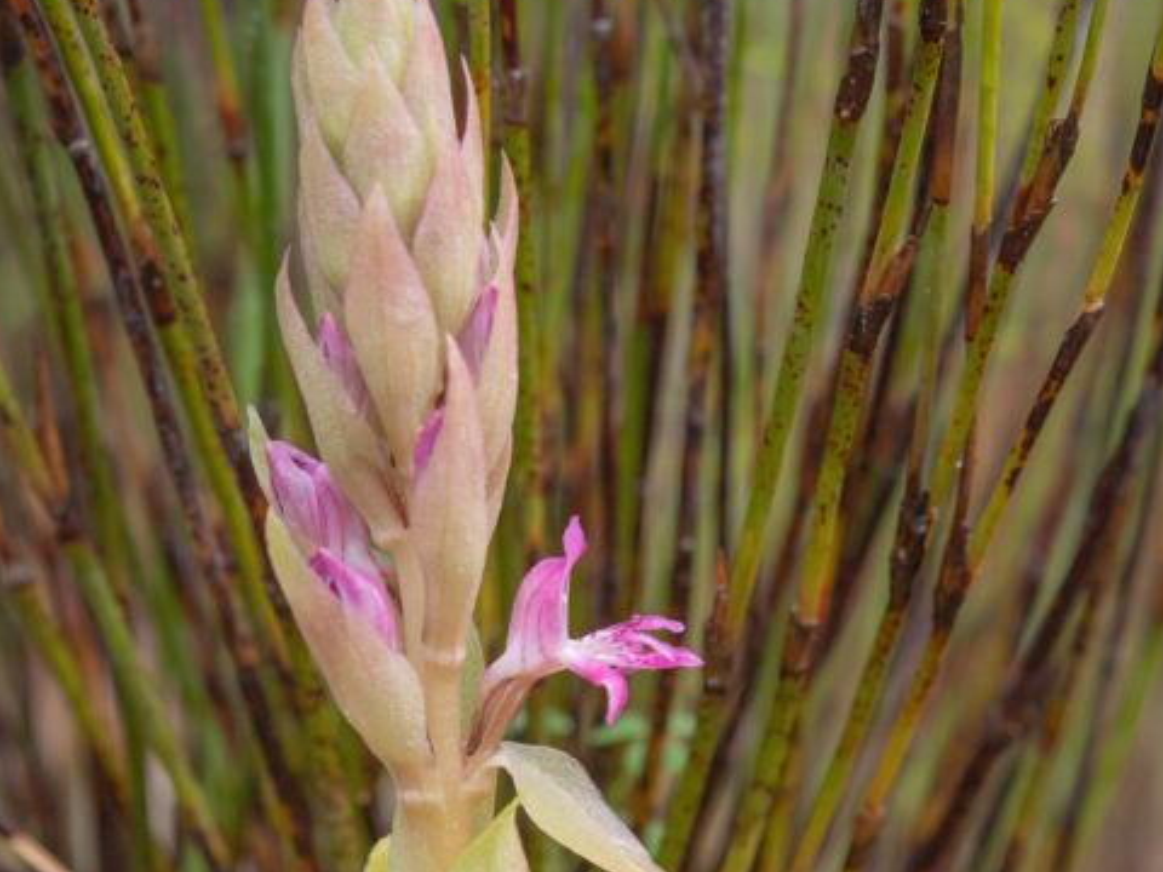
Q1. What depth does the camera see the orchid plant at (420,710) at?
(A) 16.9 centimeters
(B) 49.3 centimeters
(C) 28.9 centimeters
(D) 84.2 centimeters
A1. C

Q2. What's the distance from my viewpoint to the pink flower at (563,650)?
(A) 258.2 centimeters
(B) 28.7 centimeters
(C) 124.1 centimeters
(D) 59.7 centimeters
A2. B

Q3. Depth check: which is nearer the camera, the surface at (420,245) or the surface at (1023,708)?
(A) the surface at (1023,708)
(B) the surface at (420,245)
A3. B

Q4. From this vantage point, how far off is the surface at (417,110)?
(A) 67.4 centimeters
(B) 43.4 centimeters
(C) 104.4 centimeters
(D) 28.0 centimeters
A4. D

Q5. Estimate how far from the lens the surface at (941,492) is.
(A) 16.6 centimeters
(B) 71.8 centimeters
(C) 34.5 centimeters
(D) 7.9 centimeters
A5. C

